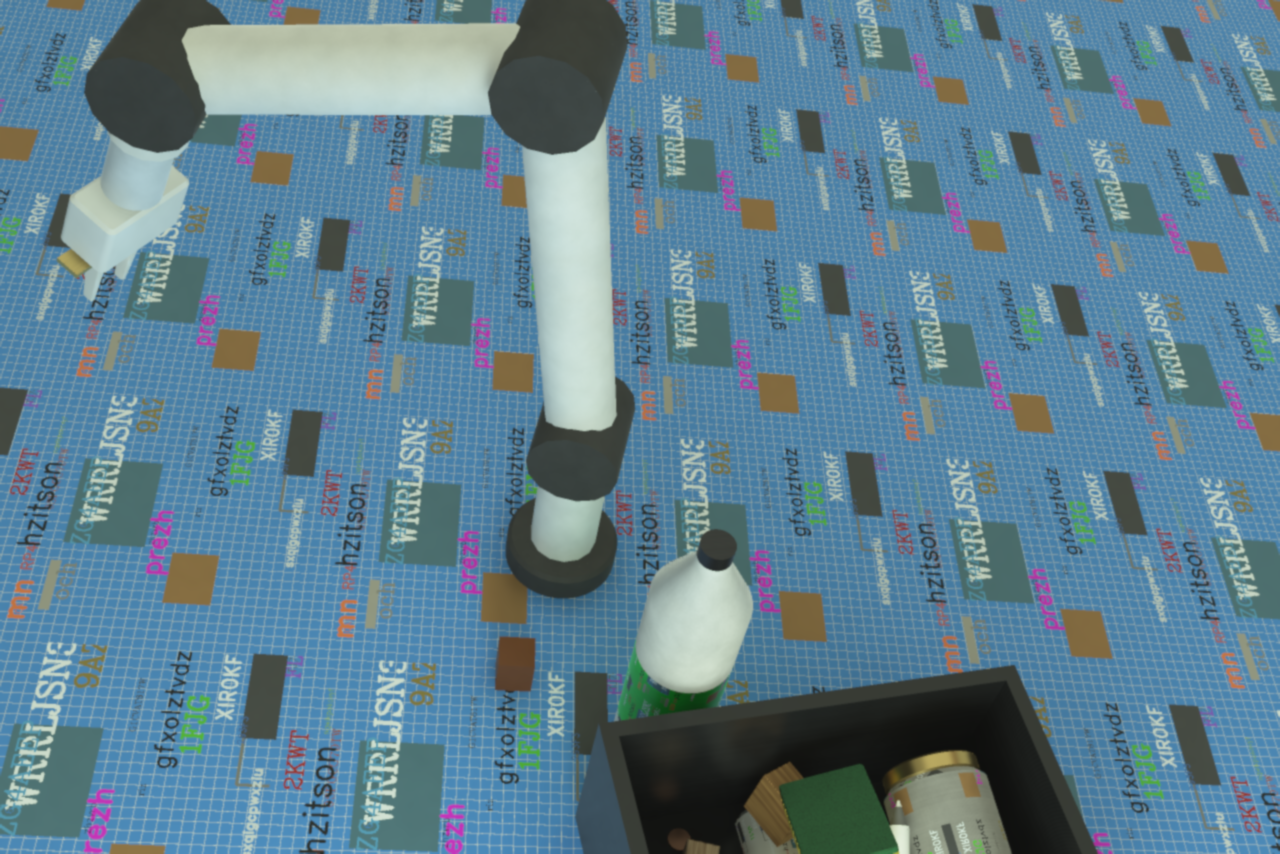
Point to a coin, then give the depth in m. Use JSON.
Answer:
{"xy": [678, 839], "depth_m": 1.384}

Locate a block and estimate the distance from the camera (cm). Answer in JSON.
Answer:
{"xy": [515, 664], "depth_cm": 142.9}

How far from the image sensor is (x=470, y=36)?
1108 mm

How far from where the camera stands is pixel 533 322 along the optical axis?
5.836 feet

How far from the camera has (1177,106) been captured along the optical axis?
2.252 metres

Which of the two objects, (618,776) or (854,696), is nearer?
(618,776)

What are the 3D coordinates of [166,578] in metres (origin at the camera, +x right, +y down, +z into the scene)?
(-0.458, 0.147, 1.486)

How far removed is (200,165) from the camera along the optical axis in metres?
1.867

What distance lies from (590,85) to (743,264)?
0.835 metres

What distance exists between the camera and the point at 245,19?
2.063 metres

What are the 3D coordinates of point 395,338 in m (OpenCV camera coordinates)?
(-0.276, -0.100, 1.731)

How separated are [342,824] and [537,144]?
2.066ft

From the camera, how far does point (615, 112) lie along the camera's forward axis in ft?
6.728

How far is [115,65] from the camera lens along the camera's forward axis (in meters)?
1.110

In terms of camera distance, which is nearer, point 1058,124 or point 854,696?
point 854,696

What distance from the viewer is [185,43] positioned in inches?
44.54

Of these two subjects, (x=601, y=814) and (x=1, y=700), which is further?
(x=1, y=700)

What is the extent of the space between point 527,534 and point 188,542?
1.095ft

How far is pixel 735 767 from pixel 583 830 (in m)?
0.146
